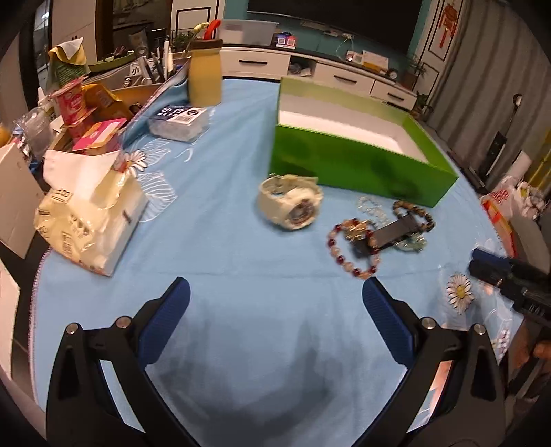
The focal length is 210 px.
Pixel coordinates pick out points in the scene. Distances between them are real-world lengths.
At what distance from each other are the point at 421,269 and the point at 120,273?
0.33 m

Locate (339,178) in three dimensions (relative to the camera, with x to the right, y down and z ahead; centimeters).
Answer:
(8.0, -4.9, 25.2)

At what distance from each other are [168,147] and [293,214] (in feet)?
0.68

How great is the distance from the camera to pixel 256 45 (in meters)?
1.29

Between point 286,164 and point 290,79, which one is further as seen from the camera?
point 290,79

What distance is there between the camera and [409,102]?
172.1 centimetres

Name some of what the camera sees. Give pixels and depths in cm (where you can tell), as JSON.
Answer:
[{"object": "black watch", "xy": [393, 234], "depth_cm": 20.5}, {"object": "red bead bracelet", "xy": [351, 248]}, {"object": "yellow bottle", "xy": [205, 74], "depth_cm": 31.1}, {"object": "clear bracelet", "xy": [370, 208]}, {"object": "green open box", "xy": [355, 165], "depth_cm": 23.3}, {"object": "white watch", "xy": [291, 203], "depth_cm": 18.8}]

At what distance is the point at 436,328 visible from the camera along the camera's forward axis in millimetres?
57

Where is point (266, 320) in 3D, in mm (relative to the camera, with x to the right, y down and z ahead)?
(-7, 82, 156)

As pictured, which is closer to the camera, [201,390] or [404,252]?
[201,390]

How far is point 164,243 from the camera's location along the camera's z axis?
0.593 feet

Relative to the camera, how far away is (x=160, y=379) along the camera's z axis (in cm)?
10.9

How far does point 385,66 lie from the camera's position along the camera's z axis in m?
1.61

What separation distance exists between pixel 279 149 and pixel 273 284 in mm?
141

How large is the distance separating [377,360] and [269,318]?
10.8 centimetres

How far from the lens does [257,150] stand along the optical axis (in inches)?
11.18

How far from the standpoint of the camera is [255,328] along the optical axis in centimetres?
15.1
